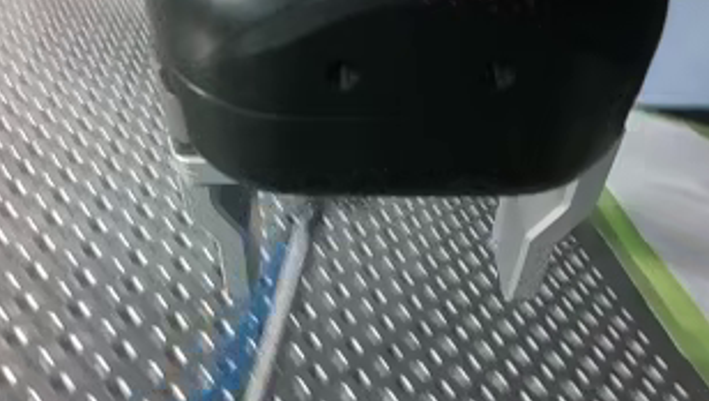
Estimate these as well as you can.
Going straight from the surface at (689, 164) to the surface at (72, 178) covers 60.5 cm.
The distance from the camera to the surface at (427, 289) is 37.7 cm.
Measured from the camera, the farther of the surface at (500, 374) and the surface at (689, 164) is the surface at (689, 164).
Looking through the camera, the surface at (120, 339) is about 27.5 cm away.
